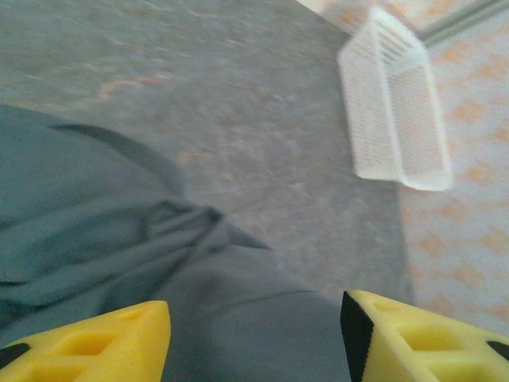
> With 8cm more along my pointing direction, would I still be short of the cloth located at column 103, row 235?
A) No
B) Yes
B)
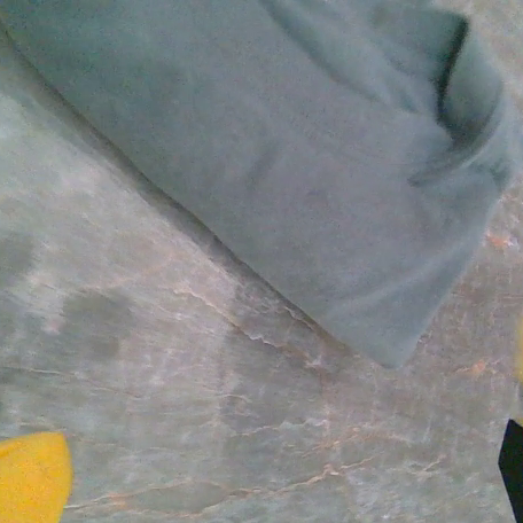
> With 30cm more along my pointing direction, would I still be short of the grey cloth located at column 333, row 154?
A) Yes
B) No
B)
